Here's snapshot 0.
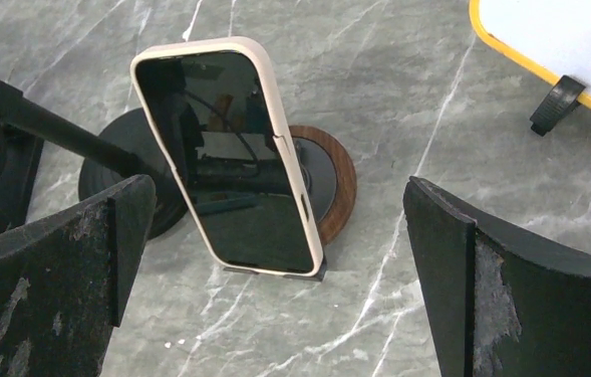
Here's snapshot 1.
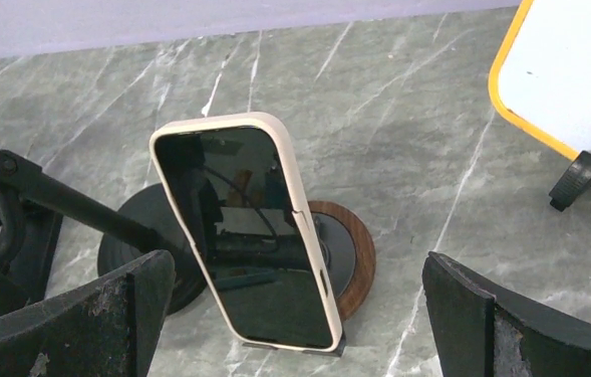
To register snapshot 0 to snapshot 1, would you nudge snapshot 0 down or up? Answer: Down
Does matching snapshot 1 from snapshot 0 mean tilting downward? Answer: No
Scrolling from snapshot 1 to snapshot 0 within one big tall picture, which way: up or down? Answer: Down
